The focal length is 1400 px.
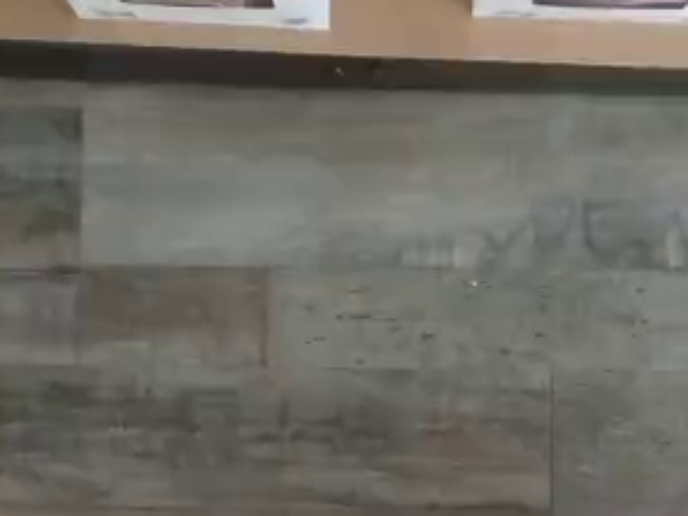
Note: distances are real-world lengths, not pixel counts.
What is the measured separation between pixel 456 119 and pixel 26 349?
10.04 inches

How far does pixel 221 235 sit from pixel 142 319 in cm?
6.0

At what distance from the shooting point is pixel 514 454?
0.723 m

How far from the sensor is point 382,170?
2.439 feet

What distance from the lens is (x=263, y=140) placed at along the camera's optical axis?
0.747 metres

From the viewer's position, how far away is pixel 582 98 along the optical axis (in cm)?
74.7

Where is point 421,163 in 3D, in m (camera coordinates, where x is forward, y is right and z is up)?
(0.744, 0.041, 0.050)

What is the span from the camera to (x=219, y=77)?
0.750 meters

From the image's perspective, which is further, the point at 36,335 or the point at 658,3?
the point at 36,335

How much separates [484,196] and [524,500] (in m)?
0.161

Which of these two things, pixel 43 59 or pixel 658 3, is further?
pixel 43 59

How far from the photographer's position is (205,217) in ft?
2.432

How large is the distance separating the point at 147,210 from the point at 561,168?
220mm

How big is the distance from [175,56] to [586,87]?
0.715 ft

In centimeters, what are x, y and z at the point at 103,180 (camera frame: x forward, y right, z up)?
(74.4, -12.6, 4.0)

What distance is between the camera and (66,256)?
73.9 cm

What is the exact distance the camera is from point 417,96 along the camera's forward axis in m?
0.748

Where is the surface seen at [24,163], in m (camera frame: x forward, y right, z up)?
(0.746, -0.167, 0.049)

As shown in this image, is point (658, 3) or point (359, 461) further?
point (359, 461)

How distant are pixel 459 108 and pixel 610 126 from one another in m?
0.081

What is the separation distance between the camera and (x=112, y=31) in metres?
0.678
